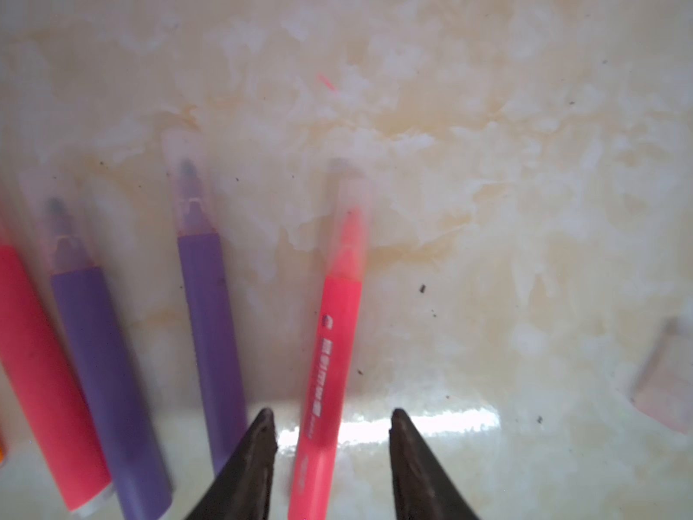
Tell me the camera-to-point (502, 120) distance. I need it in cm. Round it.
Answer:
13 cm
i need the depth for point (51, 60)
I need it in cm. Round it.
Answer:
10 cm
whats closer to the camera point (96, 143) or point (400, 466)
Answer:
Point (400, 466)
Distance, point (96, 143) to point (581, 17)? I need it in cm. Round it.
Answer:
20 cm
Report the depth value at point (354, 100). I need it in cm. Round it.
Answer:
12 cm
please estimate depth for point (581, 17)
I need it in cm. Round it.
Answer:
13 cm
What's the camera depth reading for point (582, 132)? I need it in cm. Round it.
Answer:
13 cm
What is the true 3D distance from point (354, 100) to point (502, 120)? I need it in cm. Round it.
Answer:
6 cm
